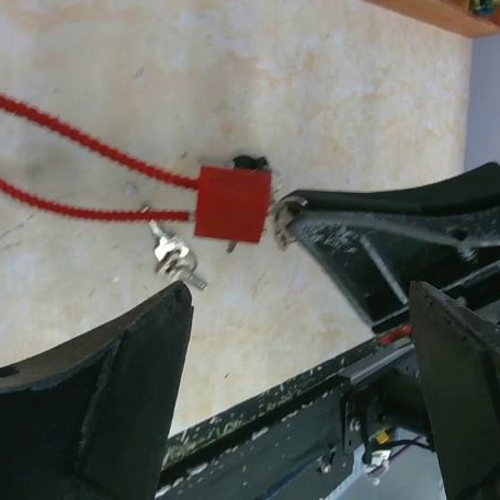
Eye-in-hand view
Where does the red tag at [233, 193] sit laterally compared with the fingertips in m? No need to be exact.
0.03 metres to the left.
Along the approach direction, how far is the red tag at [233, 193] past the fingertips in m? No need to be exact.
0.04 metres.
